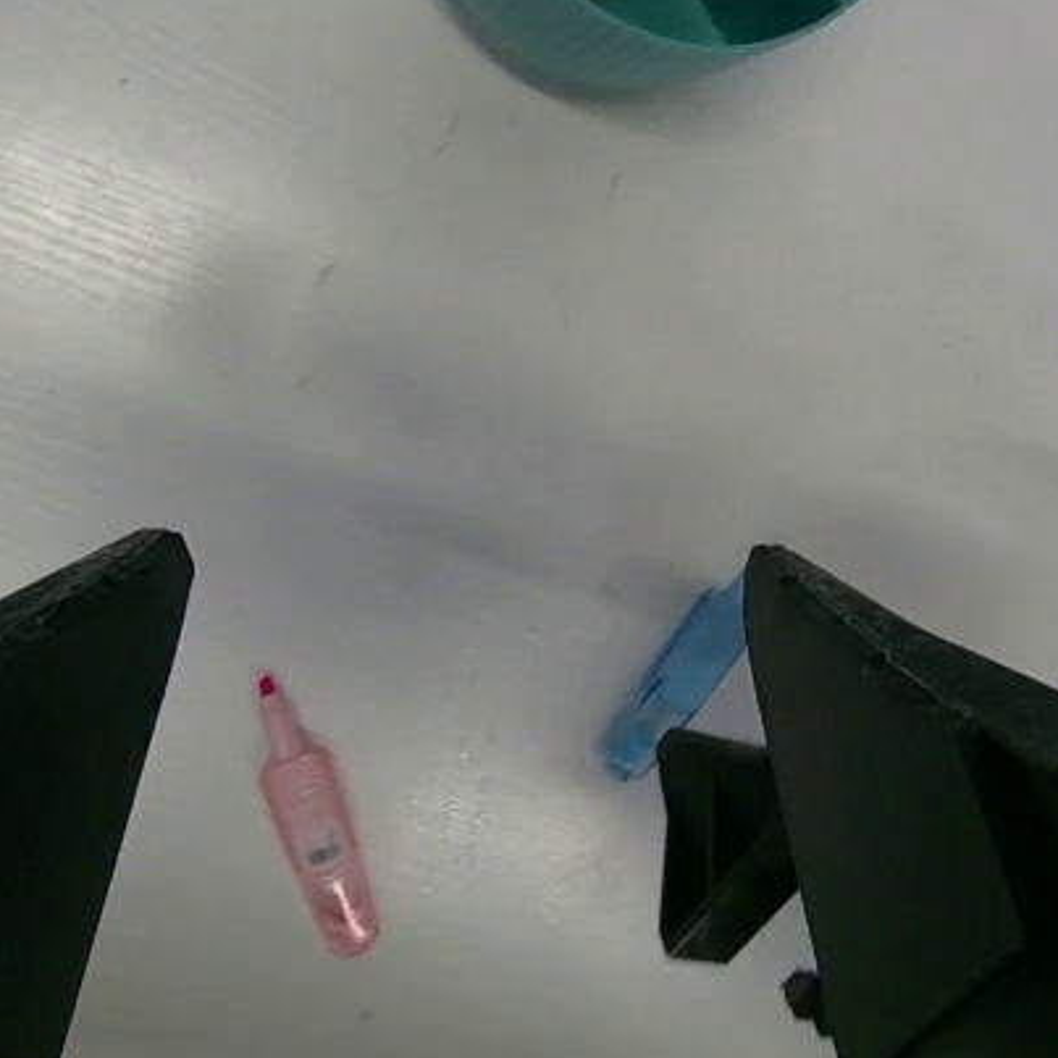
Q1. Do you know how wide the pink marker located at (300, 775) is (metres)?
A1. My estimate is 0.026 metres.

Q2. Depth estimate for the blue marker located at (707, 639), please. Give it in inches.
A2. 16.1 inches.

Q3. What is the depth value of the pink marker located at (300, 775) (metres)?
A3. It's 0.376 metres away.

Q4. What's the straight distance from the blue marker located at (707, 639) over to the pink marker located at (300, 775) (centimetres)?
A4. Estimated: 16.5 centimetres.

